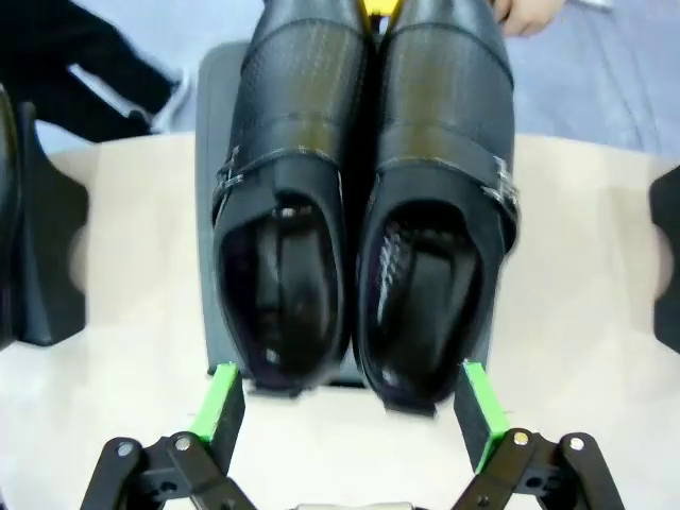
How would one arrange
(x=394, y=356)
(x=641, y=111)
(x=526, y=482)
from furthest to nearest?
(x=641, y=111)
(x=394, y=356)
(x=526, y=482)

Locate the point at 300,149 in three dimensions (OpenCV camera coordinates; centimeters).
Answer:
(-1.7, -4.6, 15.2)

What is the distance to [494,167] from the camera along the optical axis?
0.496 feet

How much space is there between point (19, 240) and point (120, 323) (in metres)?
0.141

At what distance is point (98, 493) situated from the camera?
0.069 m

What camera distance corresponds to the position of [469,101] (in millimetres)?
156

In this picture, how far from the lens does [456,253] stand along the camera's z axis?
0.140 metres

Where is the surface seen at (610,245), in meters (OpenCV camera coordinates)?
(0.253, -0.015, 0.300)

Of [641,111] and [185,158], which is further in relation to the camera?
[641,111]

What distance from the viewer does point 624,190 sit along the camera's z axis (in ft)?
0.983

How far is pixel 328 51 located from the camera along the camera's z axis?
6.64 inches

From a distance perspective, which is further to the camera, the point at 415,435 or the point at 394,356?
the point at 415,435

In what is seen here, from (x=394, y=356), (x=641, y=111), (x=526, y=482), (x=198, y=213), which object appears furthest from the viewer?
(x=641, y=111)

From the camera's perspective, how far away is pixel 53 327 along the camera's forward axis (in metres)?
0.312

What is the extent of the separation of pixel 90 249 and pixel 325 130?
1.145 ft

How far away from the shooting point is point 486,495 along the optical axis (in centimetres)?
7.3

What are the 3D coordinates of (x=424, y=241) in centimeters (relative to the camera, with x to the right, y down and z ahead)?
(3.1, -0.8, 14.1)

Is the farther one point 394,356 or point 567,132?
point 567,132

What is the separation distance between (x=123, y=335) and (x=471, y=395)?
36.8cm

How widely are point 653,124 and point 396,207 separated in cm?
148.6

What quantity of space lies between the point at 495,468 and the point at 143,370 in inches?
14.64

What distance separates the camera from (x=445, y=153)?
0.477ft

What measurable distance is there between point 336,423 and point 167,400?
6.89 inches
